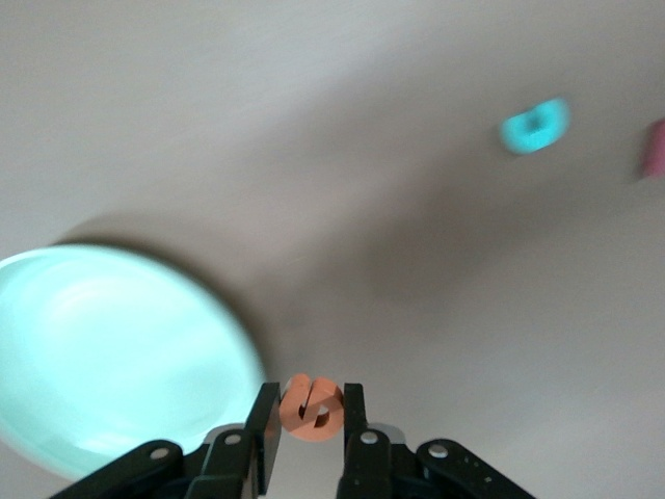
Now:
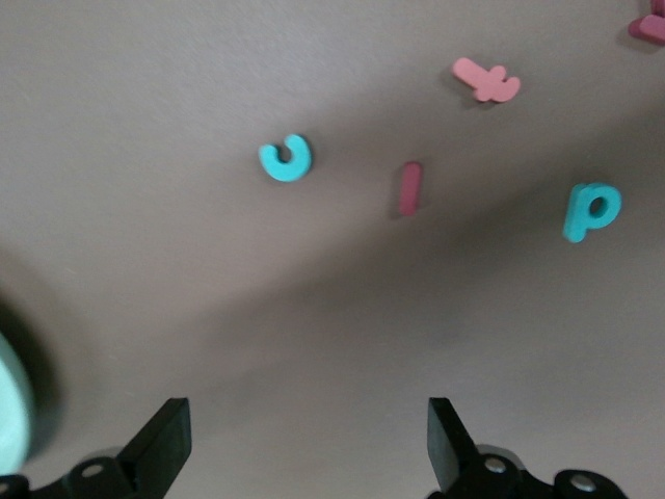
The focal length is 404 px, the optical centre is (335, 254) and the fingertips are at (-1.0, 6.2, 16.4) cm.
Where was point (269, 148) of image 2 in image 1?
[522, 115]
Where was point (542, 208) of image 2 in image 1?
out of view
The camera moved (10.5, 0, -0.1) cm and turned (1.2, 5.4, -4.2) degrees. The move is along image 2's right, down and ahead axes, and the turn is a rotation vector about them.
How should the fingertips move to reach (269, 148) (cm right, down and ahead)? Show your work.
Same point in image 1: (522, 115)
Lens distortion: small
With the camera's turn undone = (522, 115) rotated by (-1.2, -5.4, 4.2) degrees = (485, 142)
Shift in x = 485 - 269 = 216 px
Pixels from centre = 485 - 335 = 150 px
Depth = (focal length * move right - pixels from centre * move ahead) / shift = (404 * 10.5 - 150 * (-0.1)) / 216 = (4242 - (-15)) / 216 = 4257 / 216 = 19.7 cm
Right of the camera = (x - centre x) * depth / focal length = (269 - 335) * 19.7 / 404 = -3.2 cm
Down from the camera = (y - centre y) * depth / focal length = (148 - 254) * 19.7 / 404 = -5.2 cm
Offset = (right, down, depth) - fingertips = (-3.2, -5.2, 19.7) - (-1.0, 6.2, 16.4) = (-2.2, -11.4, 3.3) cm
Between the fingers? no
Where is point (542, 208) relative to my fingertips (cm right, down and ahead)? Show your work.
Same point in image 1: out of view, so can't triangulate
Estimated depth ≈ 22.4 cm
Right of the camera = (x - centre x) * depth / focal length = (542 - 335) * 22.4 / 404 = 11.5 cm
Down from the camera = (y - centre y) * depth / focal length = (208 - 254) * 22.4 / 404 = -2.6 cm
Offset = (right, down, depth) - fingertips = (11.5, -2.6, 22.4) - (-1.0, 6.2, 16.4) = (12.5, -8.8, 6.0) cm
Between the fingers? no
